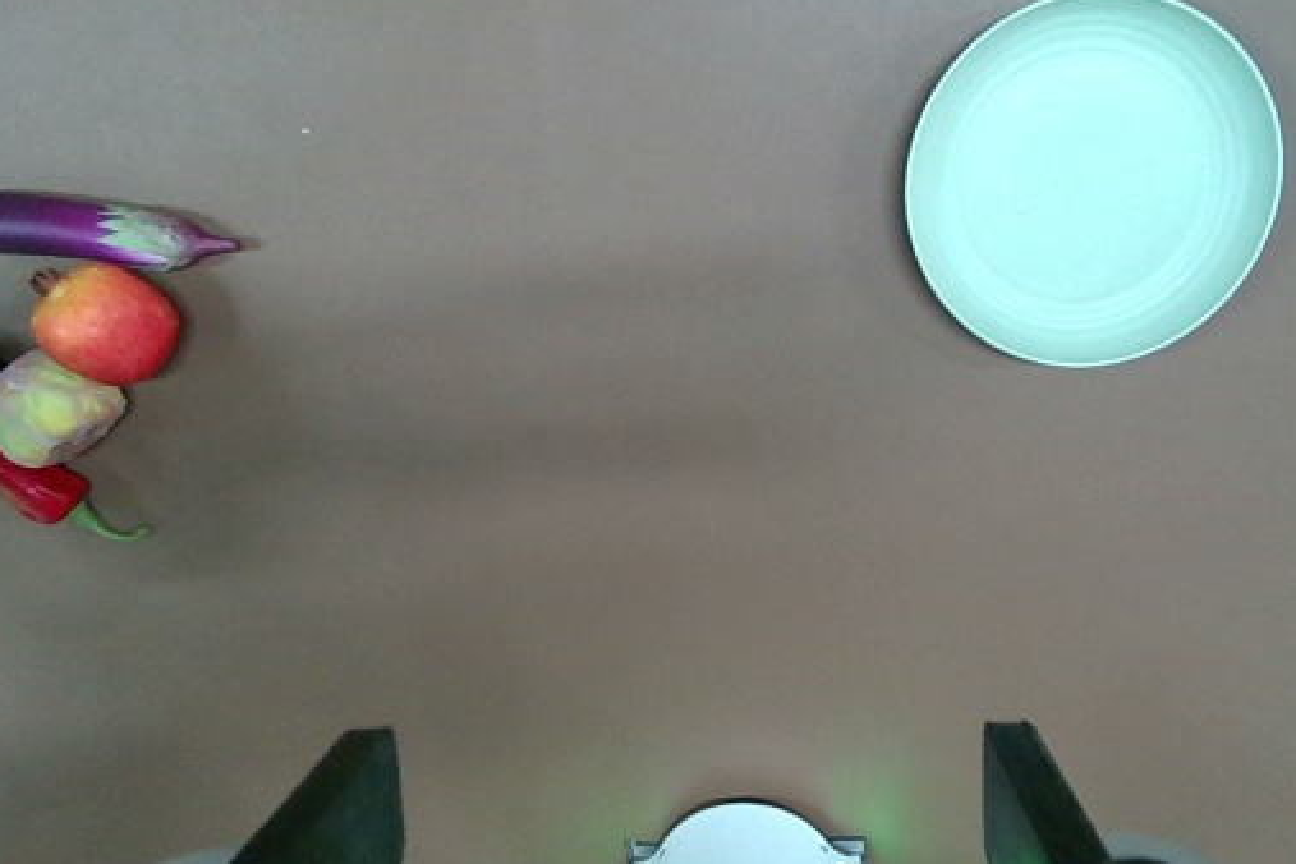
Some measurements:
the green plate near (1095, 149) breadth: 8.9 in
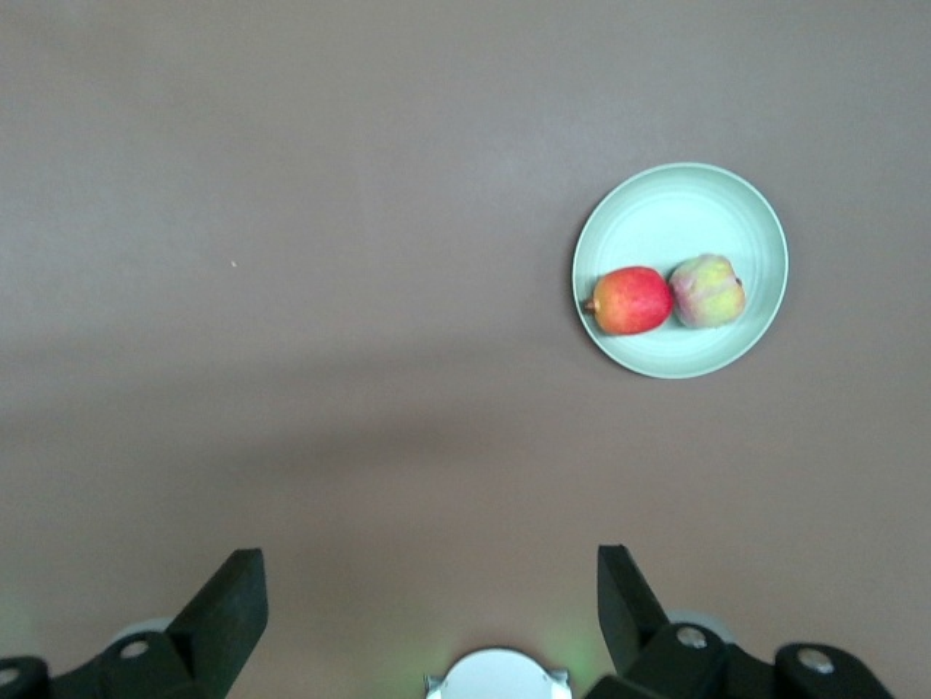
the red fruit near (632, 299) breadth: 3.0 in
